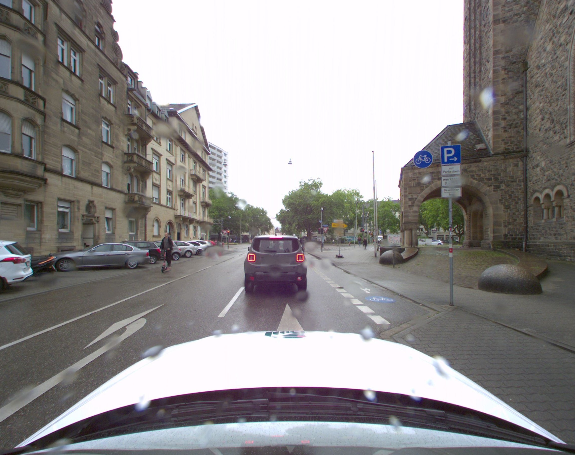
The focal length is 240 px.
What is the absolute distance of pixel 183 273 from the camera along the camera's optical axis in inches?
450

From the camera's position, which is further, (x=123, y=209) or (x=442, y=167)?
(x=123, y=209)

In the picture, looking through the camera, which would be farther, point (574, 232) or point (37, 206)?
point (37, 206)

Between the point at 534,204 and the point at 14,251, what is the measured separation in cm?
2497

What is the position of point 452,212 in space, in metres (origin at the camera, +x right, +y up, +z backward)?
(39.95, 3.34, -60.69)

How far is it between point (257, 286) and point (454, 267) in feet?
31.7

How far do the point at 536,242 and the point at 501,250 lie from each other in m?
1.70

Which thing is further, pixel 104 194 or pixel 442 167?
pixel 104 194

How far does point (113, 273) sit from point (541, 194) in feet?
77.8

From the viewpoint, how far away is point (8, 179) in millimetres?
11943

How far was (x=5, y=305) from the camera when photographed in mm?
6699

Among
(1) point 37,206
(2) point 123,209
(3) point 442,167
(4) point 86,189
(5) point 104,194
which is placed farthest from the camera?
(2) point 123,209

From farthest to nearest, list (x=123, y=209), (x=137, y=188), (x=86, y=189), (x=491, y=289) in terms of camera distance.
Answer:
(x=137, y=188)
(x=123, y=209)
(x=86, y=189)
(x=491, y=289)

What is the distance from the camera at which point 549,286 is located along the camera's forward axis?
701cm

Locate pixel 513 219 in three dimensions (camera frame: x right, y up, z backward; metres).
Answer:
(14.76, 0.51, -16.46)

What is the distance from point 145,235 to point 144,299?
22.2 metres

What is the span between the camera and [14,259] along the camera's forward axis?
7.04 metres

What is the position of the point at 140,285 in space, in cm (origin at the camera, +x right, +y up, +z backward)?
(-520, -202, -840)

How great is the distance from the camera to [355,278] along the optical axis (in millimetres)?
9708

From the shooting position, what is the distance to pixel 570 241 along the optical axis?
39.9 ft

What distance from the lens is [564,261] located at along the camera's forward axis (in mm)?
12345

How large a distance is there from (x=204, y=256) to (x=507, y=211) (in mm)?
24339

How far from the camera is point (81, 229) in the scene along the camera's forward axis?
56.3ft
